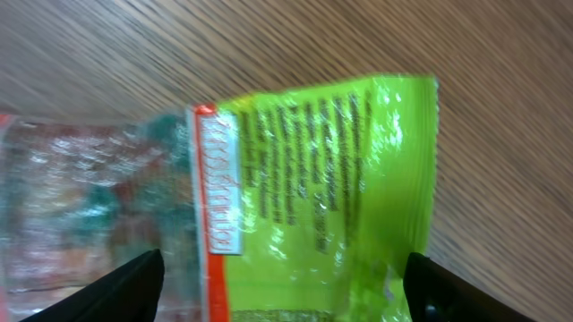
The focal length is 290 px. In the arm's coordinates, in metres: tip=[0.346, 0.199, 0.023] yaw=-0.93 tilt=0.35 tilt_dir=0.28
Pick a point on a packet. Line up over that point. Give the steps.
Packet: pixel (96, 193)
Spot straight below the gripper: (273, 230)
Offset right in the picture ≈ -0.074 m
Offset up in the picture ≈ 0.018 m
Picture right, in the arm's axes = (cos(yaw), sin(yaw)) = (cos(-0.93), sin(-0.93)) = (0.598, -0.802)
Picture up, in the arm's axes = (-sin(yaw), cos(yaw)) = (0.802, 0.598)
Move = offset right × picture right + offset up × picture up = -0.074 × (0.598, -0.802) + 0.018 × (0.802, 0.598) = (-0.030, 0.070) m
New position = tip + move = (0.346, 0.199) + (-0.030, 0.070) = (0.316, 0.269) m
Distance to move = √((-0.030)² + 0.070²) = 0.076 m
Lined up to begin with (within 0.02 m)? 0.076 ≥ 0.02, so no
